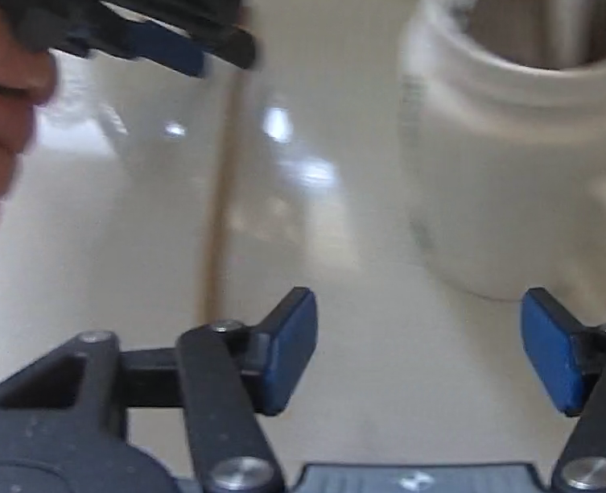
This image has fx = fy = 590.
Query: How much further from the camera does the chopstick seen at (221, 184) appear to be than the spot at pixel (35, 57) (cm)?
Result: 9.6
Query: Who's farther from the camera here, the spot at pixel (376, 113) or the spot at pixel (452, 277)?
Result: spot at pixel (376, 113)
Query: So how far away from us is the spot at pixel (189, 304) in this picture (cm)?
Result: 26.5
